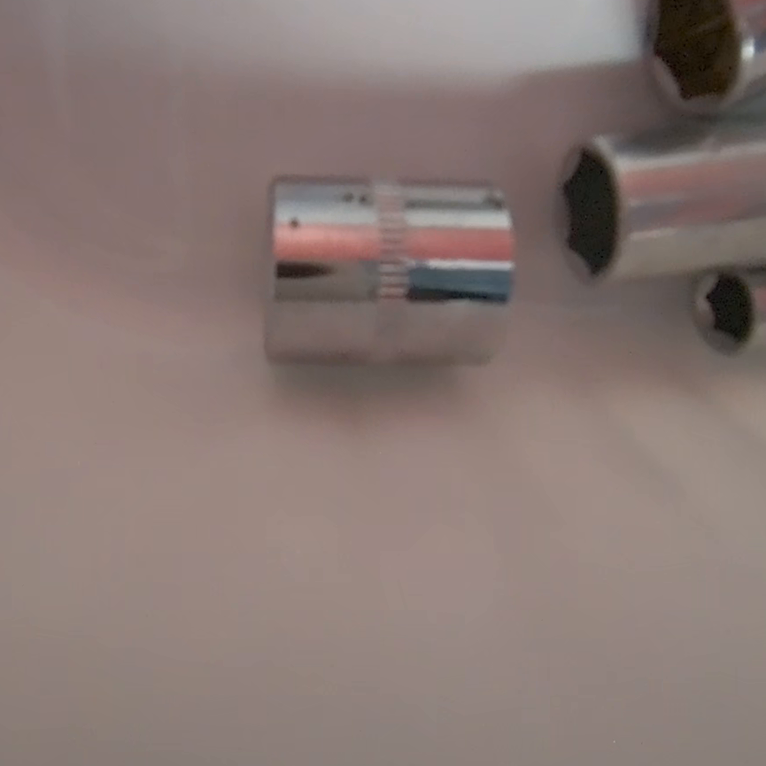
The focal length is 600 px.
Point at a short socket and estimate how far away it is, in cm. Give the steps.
Location: (389, 273)
Opposite edges: (271, 267), (514, 276)
Size in the image = sqrt((514 - 271)**2 + (276 - 267)**2) = 243 px
Actual size ~ 2.5 cm
Distance from the camera = focal length * actual size / size in the image = 600 * 2.5 / 243 = 6.2 cm
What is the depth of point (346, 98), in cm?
6.9
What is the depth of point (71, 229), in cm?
7.1
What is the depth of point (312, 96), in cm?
6.9
